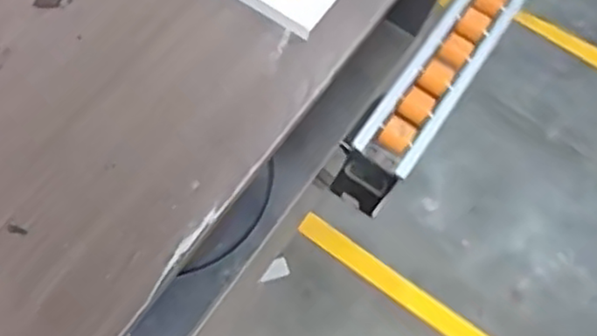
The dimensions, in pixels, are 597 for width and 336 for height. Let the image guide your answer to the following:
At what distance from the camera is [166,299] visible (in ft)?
3.100

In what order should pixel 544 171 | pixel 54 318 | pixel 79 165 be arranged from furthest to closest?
1. pixel 544 171
2. pixel 79 165
3. pixel 54 318

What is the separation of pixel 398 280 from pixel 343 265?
0.397ft

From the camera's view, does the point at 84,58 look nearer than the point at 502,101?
Yes

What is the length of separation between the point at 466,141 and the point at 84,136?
4.458 ft

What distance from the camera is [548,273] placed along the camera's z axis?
153.5 centimetres

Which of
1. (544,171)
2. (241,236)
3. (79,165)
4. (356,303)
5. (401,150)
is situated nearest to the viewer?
(79,165)

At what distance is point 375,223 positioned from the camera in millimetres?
1557

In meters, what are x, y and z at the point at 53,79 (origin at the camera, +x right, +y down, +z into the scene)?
(-0.215, -0.078, 0.571)

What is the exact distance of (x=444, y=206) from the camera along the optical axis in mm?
1662

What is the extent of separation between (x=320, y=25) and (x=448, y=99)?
0.135 metres

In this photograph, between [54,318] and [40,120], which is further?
[40,120]

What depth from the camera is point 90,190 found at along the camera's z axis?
532mm

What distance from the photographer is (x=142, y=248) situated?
0.516 meters

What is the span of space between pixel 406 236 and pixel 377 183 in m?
0.943

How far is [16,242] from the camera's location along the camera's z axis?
0.501 metres

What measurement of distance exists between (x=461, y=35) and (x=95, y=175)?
1.222 ft

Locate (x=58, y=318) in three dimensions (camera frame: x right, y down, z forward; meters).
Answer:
(-0.179, 0.112, 0.481)

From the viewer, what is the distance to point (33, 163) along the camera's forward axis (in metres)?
0.534

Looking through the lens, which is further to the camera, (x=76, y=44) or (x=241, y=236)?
(x=241, y=236)

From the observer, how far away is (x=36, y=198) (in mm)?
519

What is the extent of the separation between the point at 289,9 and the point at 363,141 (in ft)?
0.455

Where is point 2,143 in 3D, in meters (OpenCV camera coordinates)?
(-0.247, -0.020, 0.536)
